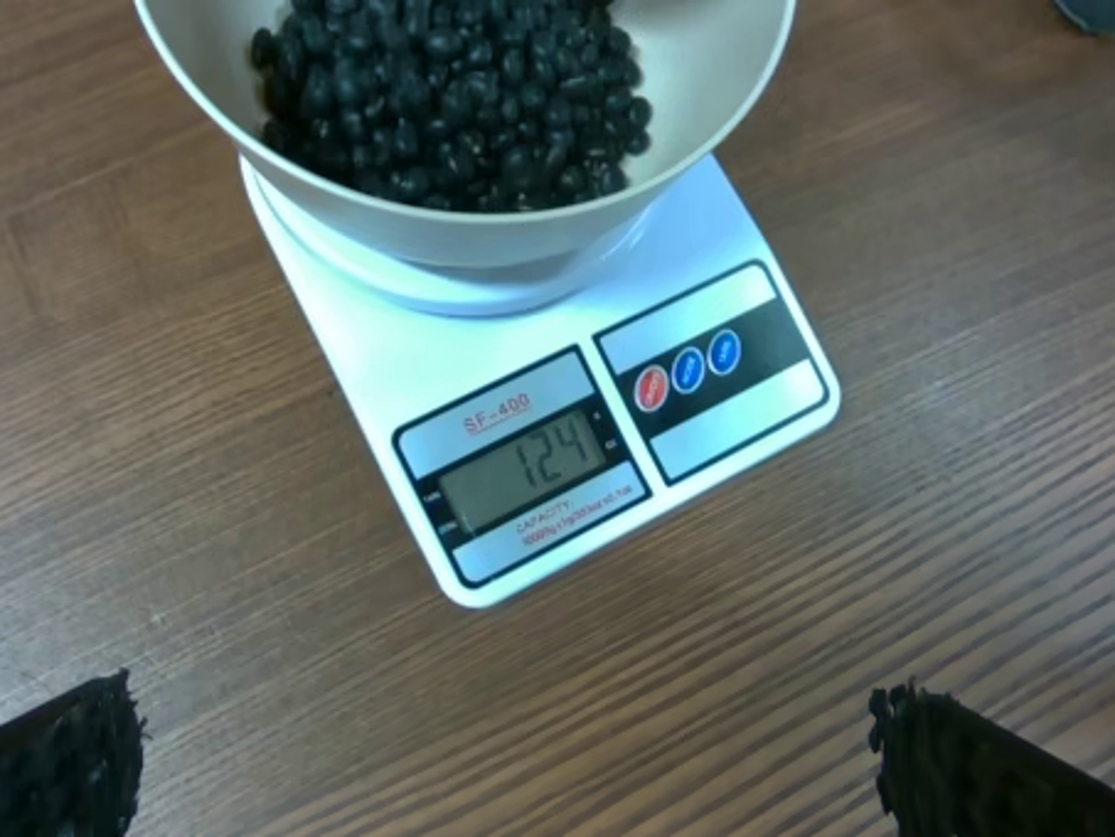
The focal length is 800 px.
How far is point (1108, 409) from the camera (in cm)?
30.2
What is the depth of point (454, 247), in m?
0.198
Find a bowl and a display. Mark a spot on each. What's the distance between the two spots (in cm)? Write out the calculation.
Bowl: pixel (710, 40), depth ~ 23.6 cm
Display: pixel (552, 456), depth ~ 25.5 cm
Difference across the image ~ 13.2 cm
Depth difference = 25.5 - 23.6 = 1.9 cm
Total distance = sqrt(difference across the image**2 + depth difference**2) = sqrt(13.2**2 + 1.9**2) = 13.3 cm
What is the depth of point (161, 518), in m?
0.255
